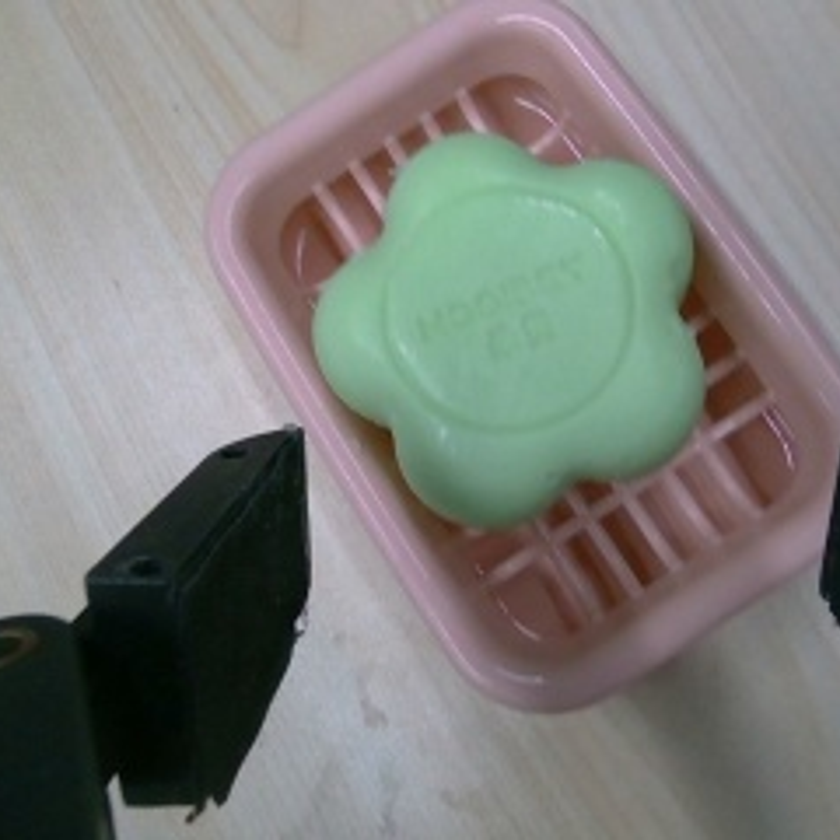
- How wide does the hand have to open to take the green flower-shaped soap located at column 516, row 327?
- Probably around 58 millimeters.
- Tell me how far into the scene the green flower-shaped soap located at column 516, row 327 sits, measured from the camera.
- About 118 millimeters.
- The pink slatted soap dish located at column 782, row 474 — depth?
- I'd estimate 145 millimeters.
